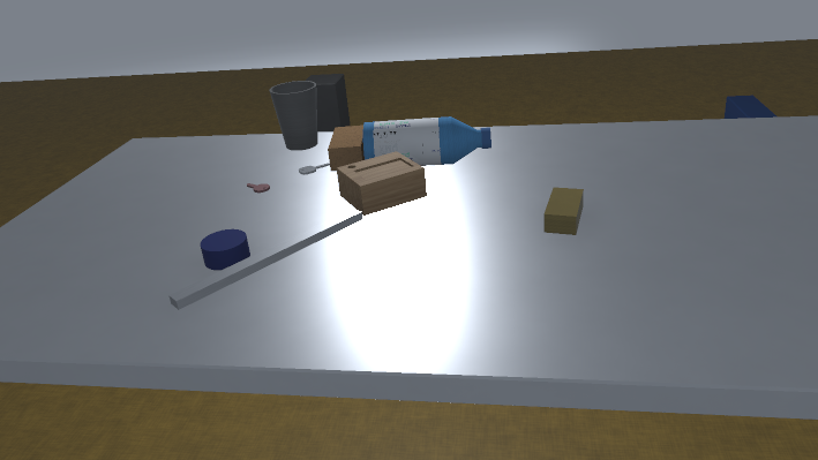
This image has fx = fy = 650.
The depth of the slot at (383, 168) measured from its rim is 0.4 centimetres.
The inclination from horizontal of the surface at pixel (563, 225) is 90 deg.
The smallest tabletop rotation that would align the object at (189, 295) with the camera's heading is 48 deg.
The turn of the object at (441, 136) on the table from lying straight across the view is 2 deg.
